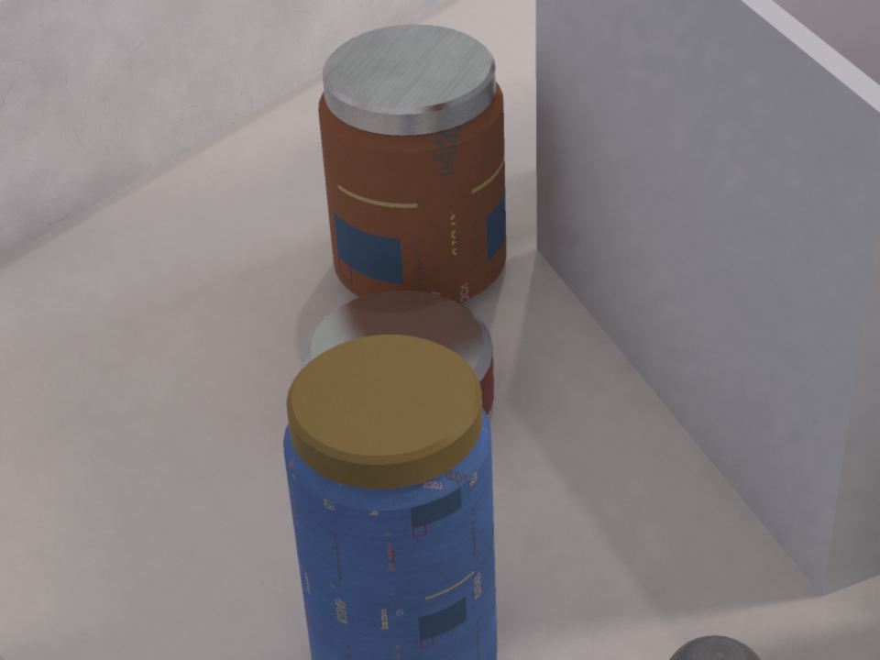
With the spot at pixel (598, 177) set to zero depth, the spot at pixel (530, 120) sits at 193 mm.
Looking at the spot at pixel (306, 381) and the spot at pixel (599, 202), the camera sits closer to the spot at pixel (306, 381).
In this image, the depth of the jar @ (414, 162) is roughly 760 mm.
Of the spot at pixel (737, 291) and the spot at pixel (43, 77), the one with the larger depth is the spot at pixel (43, 77).
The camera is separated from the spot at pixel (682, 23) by 644 mm.
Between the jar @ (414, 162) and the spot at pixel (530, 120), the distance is 207 mm.
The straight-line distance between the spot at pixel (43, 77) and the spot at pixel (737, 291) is 379 mm.
